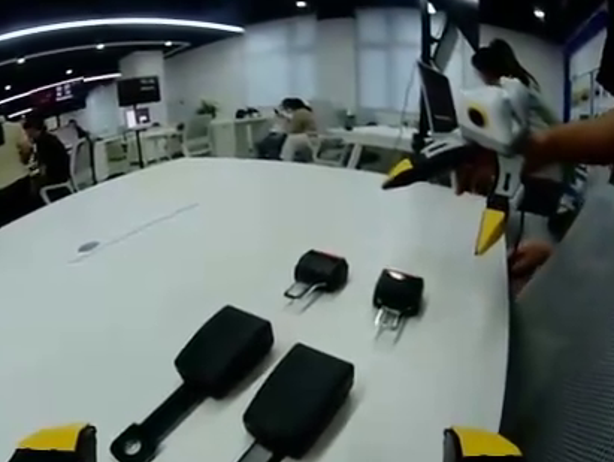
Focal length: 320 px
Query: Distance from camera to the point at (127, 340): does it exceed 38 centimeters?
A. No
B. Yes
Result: A. No
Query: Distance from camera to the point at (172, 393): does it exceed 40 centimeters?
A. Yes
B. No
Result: B. No
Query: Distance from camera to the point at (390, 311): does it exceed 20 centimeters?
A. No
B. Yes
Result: B. Yes
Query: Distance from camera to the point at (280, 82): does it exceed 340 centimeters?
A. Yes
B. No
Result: A. Yes
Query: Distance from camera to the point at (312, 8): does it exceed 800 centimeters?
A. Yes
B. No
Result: B. No
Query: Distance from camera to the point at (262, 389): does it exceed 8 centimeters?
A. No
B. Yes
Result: B. Yes
